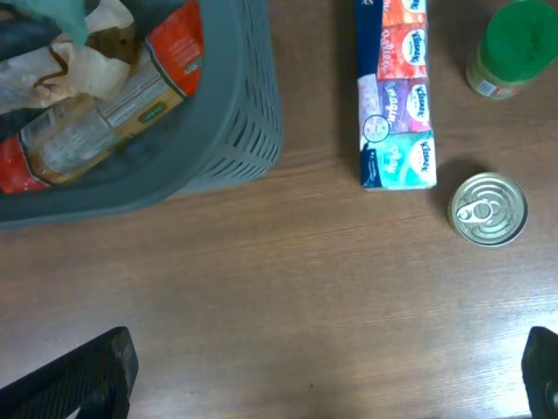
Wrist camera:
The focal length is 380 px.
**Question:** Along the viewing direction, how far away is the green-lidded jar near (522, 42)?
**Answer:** 33.4 centimetres

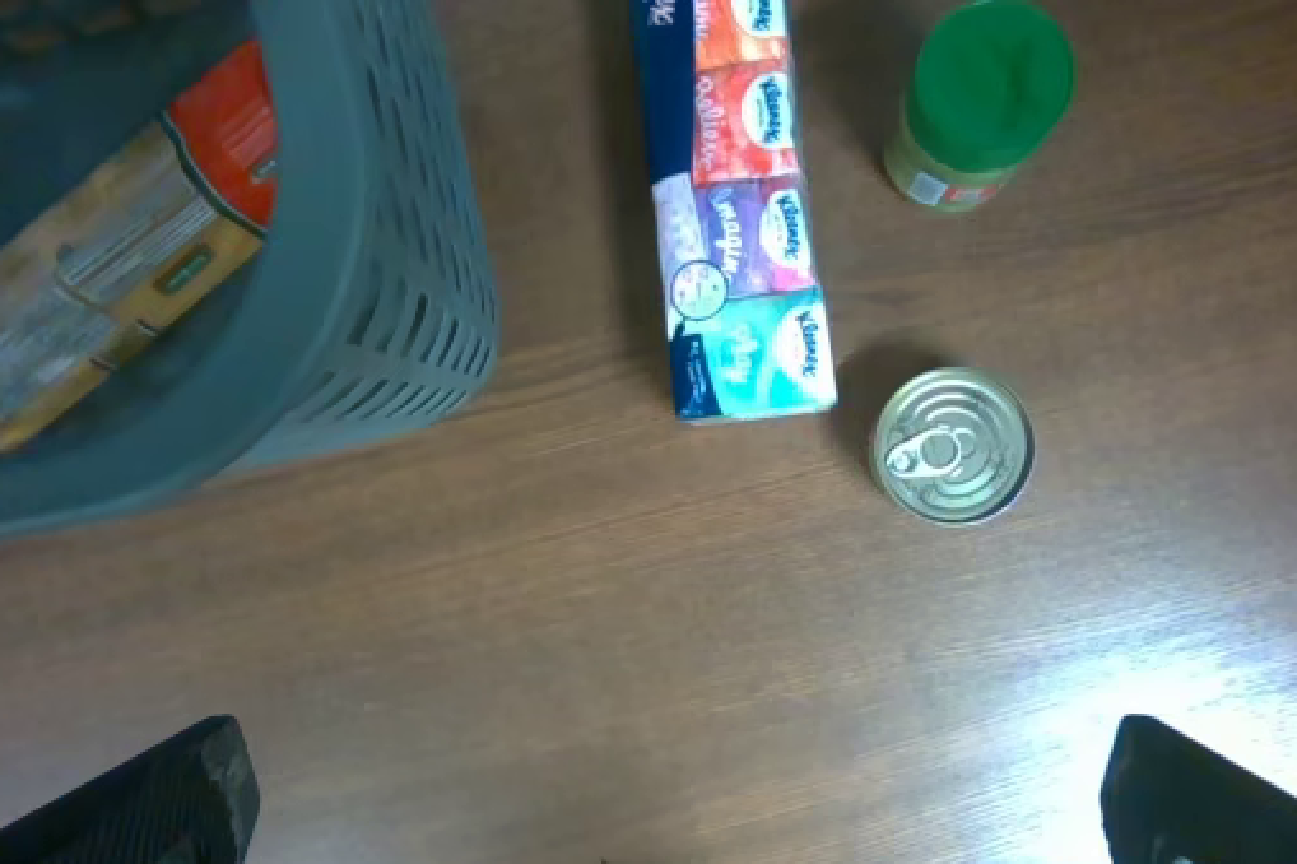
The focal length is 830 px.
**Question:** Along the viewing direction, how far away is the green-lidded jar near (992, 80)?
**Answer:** 34.6 centimetres

